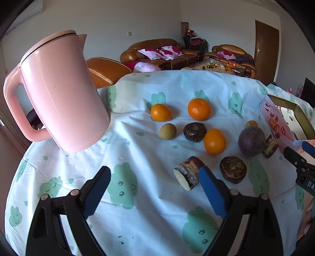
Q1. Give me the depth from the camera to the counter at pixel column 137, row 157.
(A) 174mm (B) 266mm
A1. (A)

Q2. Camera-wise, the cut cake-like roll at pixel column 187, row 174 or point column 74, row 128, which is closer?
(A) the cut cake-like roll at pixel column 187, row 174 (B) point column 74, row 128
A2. (A)

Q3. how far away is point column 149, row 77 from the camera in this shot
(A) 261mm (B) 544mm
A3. (A)

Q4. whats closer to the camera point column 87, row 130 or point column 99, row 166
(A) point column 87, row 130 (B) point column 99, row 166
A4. (B)

